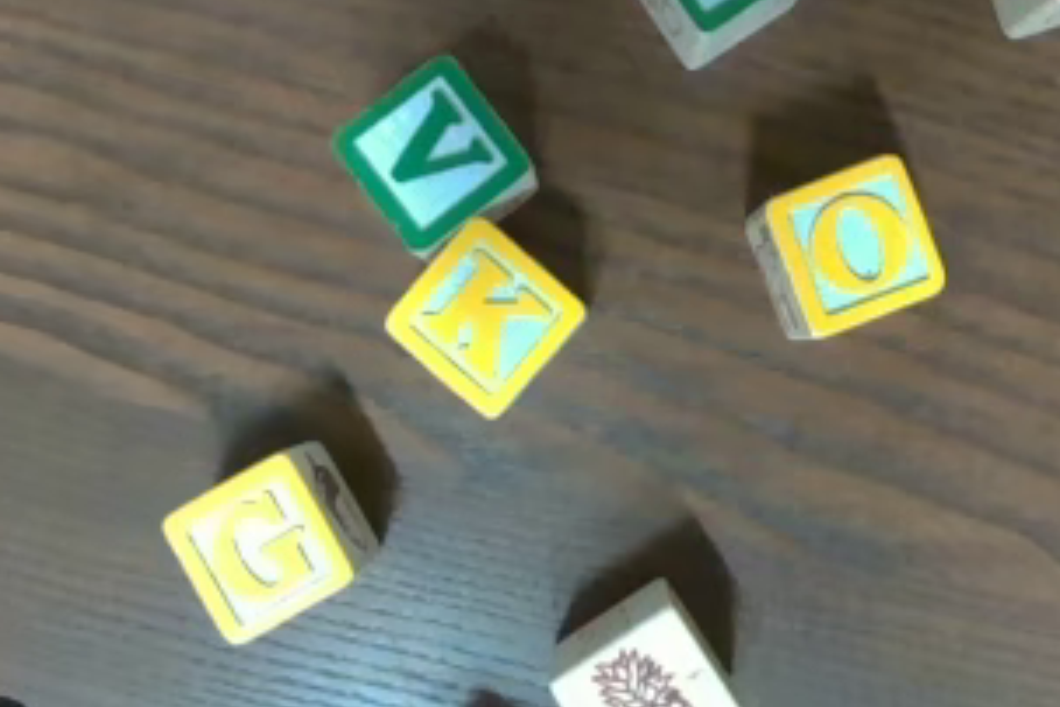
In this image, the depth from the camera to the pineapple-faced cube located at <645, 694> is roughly 22.8 cm.
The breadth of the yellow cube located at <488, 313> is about 3.1 cm.
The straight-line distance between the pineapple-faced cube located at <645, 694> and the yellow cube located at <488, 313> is 8.3 cm.
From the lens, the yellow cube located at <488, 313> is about 22.8 cm away.
